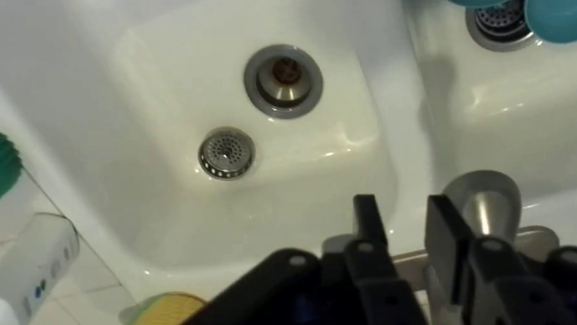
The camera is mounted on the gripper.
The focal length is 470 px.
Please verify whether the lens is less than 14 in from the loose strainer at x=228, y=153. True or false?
false
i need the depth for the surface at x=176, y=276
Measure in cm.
I'd say 62.4 cm.
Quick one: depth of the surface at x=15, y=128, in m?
Its depth is about 0.532 m.
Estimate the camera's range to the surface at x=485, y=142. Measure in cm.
63.8 cm or so.
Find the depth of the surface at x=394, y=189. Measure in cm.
Roughly 58.3 cm from the viewpoint.
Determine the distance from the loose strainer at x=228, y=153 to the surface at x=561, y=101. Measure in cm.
Roughly 48.7 cm in a straight line.
